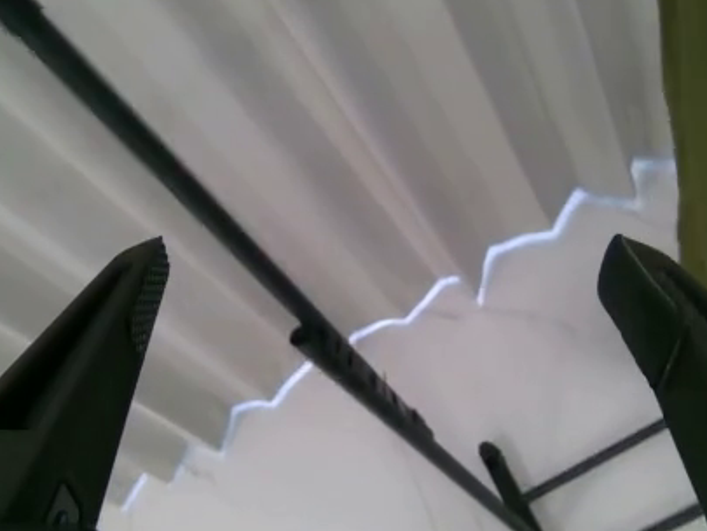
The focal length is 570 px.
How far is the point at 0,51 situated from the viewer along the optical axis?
847 mm

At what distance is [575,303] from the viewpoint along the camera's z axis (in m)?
1.26

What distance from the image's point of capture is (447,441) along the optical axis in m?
1.21

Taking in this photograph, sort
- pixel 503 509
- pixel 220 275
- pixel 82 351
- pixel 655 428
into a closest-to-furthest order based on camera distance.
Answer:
pixel 82 351, pixel 503 509, pixel 655 428, pixel 220 275

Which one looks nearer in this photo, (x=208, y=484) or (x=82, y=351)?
(x=82, y=351)

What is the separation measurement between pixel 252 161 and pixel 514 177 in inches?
22.90

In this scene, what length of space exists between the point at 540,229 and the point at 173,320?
0.89 m

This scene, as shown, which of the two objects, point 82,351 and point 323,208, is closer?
point 82,351

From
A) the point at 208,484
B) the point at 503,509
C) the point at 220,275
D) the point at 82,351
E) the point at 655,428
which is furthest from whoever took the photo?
the point at 208,484

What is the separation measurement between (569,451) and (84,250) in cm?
101.9

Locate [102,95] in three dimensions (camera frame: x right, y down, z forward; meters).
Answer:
(-0.162, -0.110, 0.360)

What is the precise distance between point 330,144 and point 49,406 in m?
1.02

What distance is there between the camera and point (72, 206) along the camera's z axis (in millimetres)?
1047

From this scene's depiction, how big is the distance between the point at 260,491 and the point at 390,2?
1109 mm

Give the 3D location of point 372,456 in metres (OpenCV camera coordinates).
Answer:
(0.041, 0.430, 1.272)

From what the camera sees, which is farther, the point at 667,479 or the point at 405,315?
the point at 405,315

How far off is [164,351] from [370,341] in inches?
20.17

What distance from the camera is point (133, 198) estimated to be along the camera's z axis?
104.6 centimetres

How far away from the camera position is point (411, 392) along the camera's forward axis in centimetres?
132.3

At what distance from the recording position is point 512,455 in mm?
1128

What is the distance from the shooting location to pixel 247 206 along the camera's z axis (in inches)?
45.82

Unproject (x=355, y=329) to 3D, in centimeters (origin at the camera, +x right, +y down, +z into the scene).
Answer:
(0.2, 16.5, 146.6)

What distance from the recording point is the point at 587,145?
1.26m
